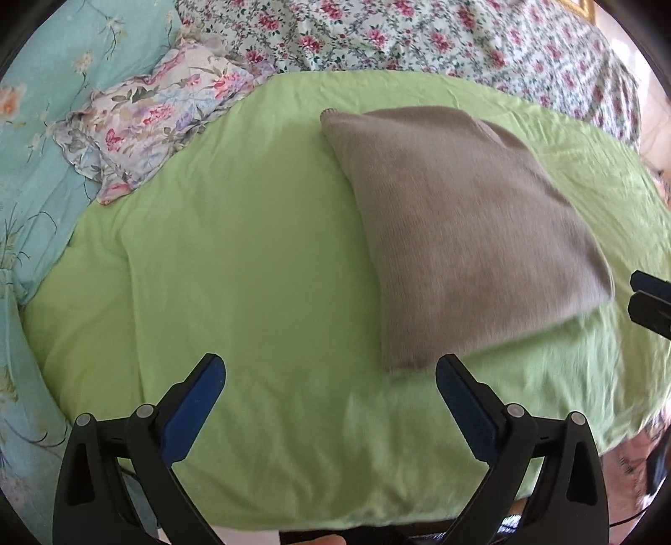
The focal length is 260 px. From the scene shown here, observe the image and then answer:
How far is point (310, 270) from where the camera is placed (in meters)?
0.208

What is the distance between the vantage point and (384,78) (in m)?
0.402

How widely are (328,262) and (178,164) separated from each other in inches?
12.69

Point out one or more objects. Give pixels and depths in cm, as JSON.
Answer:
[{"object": "green sheet", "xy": [251, 251], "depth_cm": 22.7}, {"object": "folded grey-brown sweater", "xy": [465, 234], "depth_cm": 14.6}, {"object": "floral pillow", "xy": [154, 122], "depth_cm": 31.0}]

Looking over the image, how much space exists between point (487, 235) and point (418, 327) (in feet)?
0.262

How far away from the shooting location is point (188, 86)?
0.332m

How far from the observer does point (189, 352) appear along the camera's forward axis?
177 millimetres

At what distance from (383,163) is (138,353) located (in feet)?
0.850

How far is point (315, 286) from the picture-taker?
199mm

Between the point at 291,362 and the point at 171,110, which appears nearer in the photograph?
the point at 291,362

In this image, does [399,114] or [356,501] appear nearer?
[356,501]

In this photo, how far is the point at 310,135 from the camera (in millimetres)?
325

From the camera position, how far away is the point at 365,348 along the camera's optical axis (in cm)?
16.7

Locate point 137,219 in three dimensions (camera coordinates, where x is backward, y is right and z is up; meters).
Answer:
(-0.276, -0.262, 0.085)

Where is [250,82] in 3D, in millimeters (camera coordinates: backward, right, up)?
(-428, -174, 439)

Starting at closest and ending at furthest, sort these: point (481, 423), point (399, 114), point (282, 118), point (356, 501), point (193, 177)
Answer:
point (481, 423)
point (356, 501)
point (399, 114)
point (193, 177)
point (282, 118)

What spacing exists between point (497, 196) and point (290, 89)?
438 millimetres

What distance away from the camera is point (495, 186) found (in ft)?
0.549
